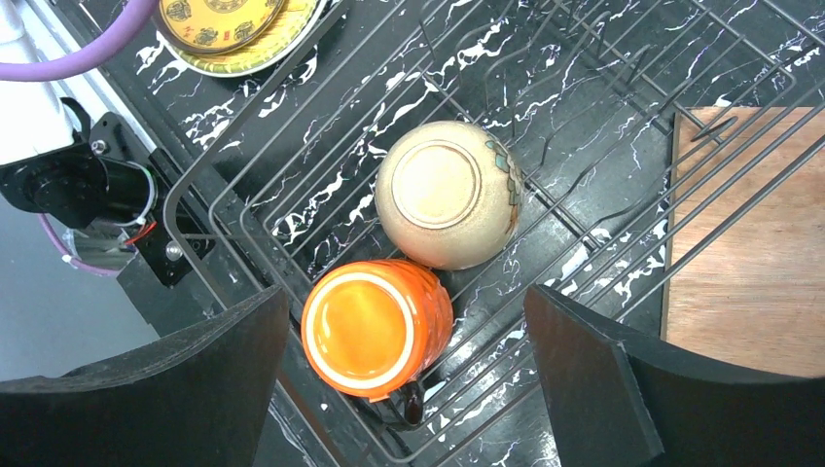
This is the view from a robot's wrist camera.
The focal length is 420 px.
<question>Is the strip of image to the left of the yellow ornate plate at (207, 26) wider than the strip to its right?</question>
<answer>no</answer>
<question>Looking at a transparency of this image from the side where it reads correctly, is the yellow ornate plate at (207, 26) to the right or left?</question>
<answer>left</answer>
